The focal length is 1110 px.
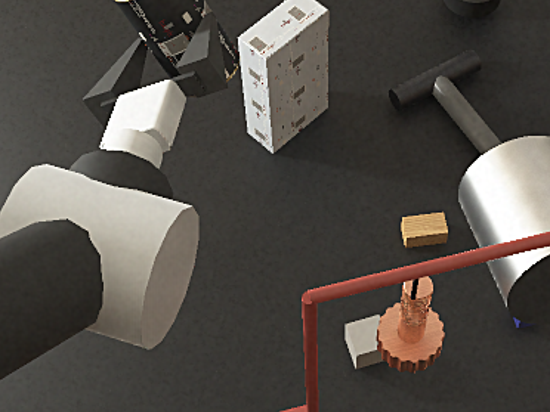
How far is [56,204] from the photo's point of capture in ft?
2.554

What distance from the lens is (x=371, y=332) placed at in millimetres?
1090

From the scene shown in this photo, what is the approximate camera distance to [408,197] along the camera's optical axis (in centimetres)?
120.7

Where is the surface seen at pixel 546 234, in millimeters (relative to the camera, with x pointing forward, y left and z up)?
(699, -172, -18)

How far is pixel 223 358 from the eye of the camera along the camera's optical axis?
3.675 feet

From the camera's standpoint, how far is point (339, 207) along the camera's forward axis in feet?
3.949

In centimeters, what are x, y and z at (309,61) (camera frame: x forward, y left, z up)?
(116.5, -3.7, 15.2)

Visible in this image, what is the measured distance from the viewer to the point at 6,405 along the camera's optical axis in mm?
1104

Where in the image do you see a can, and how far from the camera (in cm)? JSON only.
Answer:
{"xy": [166, 9], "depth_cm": 96.2}

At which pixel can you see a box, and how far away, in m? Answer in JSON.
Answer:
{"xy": [286, 70], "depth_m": 1.139}

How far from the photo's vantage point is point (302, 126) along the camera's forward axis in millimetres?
1251

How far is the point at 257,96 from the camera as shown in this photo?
1169mm
